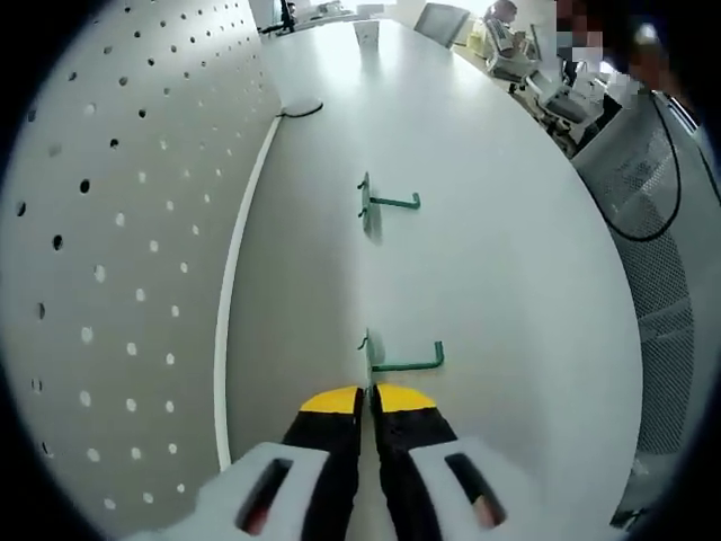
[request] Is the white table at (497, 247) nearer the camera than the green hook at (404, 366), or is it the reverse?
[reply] green hook
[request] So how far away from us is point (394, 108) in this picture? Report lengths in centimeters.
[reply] 23.0
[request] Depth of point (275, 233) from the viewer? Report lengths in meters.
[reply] 0.170
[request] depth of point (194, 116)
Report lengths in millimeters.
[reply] 100
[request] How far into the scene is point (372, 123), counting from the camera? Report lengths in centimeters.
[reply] 21.8
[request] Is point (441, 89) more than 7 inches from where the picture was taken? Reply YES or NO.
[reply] YES
